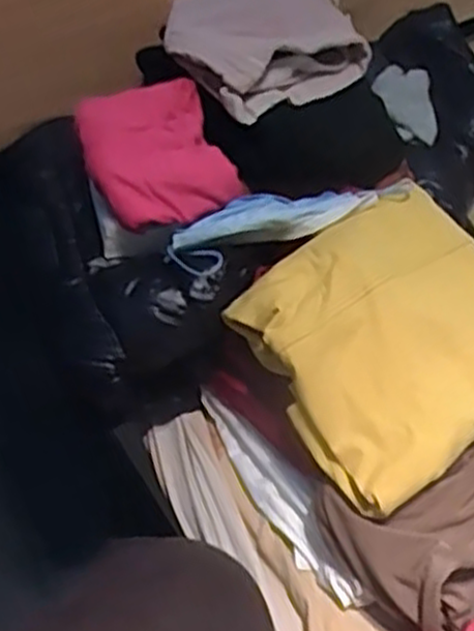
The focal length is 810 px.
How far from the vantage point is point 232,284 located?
62.1 cm

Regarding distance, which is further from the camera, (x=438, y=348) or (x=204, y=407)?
(x=204, y=407)

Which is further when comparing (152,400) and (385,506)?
(152,400)

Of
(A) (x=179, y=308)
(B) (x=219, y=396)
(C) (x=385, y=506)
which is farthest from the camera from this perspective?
(B) (x=219, y=396)

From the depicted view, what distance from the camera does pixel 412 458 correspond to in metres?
0.55

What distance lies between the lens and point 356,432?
1.870 feet

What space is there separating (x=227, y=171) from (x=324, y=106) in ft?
0.43

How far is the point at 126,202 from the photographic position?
0.61 meters

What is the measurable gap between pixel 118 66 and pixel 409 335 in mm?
444

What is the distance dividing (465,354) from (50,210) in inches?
14.62

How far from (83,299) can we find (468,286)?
297 millimetres

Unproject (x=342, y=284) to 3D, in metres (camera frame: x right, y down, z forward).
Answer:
(0.076, -0.022, 0.585)

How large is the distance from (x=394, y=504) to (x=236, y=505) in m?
0.15

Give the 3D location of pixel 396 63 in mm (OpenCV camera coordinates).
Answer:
(169, -266, 841)

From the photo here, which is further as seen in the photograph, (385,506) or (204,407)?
(204,407)

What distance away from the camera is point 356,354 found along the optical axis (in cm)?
57.4

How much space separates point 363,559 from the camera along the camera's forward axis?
22.13 inches

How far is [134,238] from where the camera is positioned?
632mm

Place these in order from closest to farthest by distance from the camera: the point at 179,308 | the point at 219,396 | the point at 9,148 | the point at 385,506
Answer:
the point at 385,506 < the point at 179,308 < the point at 219,396 < the point at 9,148

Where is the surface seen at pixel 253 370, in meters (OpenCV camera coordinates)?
(0.013, 0.044, 0.641)

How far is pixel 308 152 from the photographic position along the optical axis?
718mm

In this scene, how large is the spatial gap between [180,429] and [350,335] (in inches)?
7.83

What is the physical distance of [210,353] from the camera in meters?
0.62
